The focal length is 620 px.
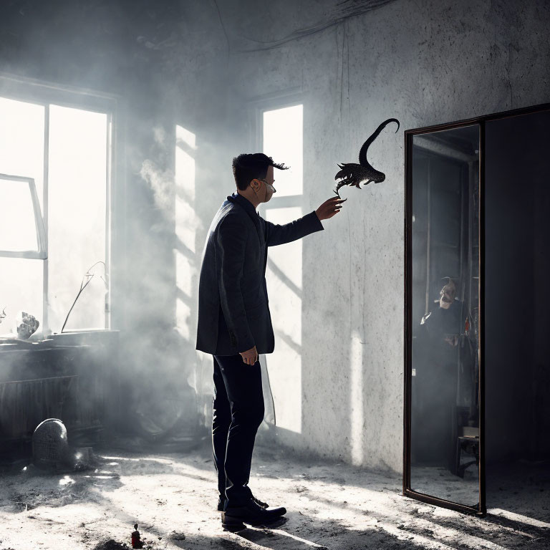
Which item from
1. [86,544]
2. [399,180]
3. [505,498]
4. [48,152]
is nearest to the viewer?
[86,544]

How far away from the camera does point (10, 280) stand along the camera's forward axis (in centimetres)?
434

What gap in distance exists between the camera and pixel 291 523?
2.98 meters

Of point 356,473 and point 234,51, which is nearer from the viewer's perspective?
point 356,473

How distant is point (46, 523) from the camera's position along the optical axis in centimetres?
300

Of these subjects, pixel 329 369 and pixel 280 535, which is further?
pixel 329 369

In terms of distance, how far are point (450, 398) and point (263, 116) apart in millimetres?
2570

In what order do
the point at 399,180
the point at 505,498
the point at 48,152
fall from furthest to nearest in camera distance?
the point at 48,152 > the point at 399,180 > the point at 505,498

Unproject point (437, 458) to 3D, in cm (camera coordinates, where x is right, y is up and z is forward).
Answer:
(86, -98, 330)

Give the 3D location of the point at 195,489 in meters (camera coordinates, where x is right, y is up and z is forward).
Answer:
(-0.45, -1.23, 3.56)

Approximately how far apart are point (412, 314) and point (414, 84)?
141 centimetres

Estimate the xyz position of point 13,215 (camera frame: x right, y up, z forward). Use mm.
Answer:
(-1843, 421, 4375)

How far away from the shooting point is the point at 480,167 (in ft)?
10.4

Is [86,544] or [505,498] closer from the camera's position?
[86,544]

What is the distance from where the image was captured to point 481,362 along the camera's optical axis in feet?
10.2

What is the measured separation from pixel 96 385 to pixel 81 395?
0.43ft

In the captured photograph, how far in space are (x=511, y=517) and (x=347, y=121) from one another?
2.53 metres

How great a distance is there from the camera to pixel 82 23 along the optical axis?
4.61 m

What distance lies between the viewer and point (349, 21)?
13.3ft

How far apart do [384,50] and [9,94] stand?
259 centimetres

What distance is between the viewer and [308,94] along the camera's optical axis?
4.32 m

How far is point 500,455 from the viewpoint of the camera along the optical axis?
3229 mm

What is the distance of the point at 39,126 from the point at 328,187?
215cm
